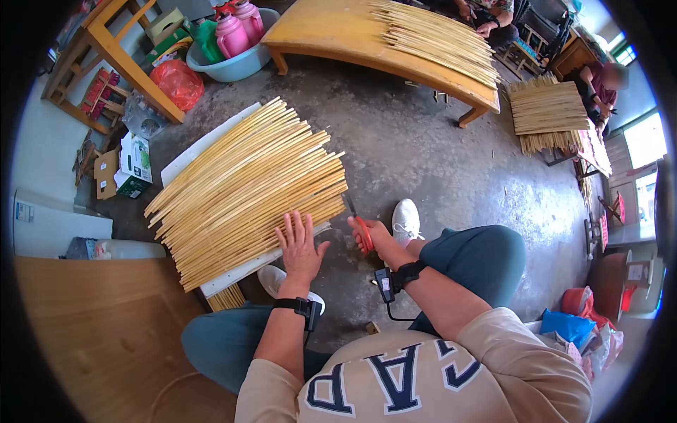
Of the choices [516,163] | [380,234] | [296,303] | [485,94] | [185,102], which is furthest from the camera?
[516,163]

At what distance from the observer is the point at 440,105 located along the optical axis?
85.9cm

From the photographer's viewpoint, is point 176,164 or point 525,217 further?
point 525,217

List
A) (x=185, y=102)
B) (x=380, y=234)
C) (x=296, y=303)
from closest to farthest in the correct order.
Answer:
1. (x=296, y=303)
2. (x=380, y=234)
3. (x=185, y=102)

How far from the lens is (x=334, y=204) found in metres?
0.521

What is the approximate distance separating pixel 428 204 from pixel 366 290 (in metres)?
0.395

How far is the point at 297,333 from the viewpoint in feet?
1.148

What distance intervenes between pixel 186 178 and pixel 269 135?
272mm

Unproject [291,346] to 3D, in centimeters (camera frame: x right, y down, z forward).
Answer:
(-8.5, 24.0, 31.7)

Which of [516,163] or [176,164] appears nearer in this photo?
[176,164]

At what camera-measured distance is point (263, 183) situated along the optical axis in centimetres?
51.7

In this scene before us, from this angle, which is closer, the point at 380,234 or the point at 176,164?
the point at 380,234

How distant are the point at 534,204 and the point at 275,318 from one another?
128.3 cm

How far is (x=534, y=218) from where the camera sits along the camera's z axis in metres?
0.805

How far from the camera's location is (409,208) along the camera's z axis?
2.396ft

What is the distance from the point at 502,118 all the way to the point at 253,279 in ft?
4.667

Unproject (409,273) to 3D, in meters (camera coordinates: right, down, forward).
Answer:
(0.130, 0.121, 0.377)

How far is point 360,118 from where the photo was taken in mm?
823

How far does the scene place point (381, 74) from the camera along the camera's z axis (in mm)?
844

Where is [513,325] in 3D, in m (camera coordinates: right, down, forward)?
(0.250, 0.168, 0.201)

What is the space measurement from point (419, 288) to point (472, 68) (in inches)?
32.82

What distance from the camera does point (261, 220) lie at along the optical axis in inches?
19.72

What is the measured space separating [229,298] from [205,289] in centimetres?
19.8
